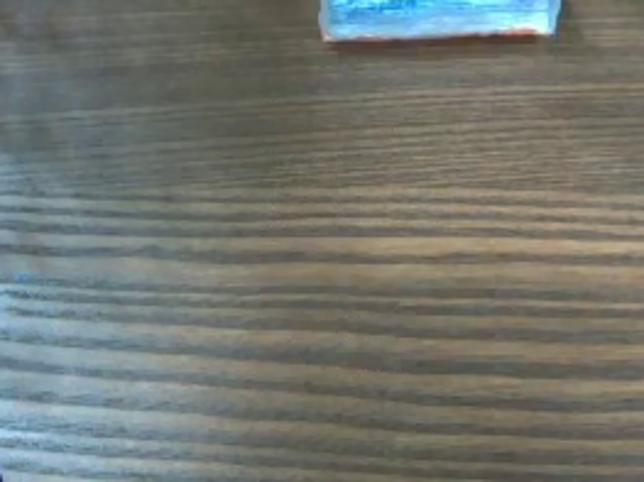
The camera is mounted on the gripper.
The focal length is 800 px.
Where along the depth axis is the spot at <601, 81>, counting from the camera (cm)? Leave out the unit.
24.2
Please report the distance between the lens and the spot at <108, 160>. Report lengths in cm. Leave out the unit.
24.3
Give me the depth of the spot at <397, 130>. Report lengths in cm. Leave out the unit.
24.0
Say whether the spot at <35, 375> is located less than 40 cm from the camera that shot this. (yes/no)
Yes
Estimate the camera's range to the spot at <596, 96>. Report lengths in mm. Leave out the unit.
240
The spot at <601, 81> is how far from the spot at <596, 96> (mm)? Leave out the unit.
6
